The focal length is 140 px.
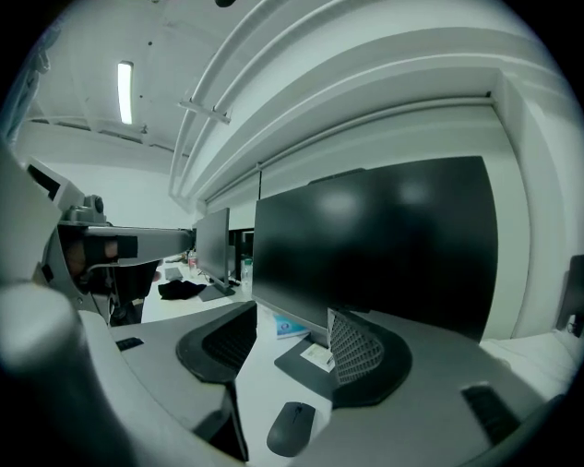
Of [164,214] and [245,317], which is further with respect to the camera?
[164,214]

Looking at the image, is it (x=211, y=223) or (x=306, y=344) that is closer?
(x=306, y=344)

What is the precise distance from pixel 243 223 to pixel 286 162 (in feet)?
2.45

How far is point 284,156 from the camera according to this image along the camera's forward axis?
1028 millimetres

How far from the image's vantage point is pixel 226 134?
113.8cm

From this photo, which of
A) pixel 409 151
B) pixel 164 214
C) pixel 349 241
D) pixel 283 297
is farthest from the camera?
pixel 164 214

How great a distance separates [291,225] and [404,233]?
0.734 ft

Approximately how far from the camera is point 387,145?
21.76 inches

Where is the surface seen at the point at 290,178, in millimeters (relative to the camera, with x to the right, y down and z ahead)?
(-14, -403, 983)

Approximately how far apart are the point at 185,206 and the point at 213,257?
288.8 cm

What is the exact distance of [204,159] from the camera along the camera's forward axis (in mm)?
1622

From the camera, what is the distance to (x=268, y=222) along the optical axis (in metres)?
0.38

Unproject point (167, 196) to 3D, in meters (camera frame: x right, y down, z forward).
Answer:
(-2.601, -0.783, 2.302)

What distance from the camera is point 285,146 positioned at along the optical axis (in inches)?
38.18

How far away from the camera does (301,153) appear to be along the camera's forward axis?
36.42 inches

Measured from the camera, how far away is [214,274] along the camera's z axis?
22.54 inches

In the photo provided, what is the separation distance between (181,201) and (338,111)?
3.27 metres

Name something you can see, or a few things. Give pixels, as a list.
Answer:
- computer mouse (292, 427)
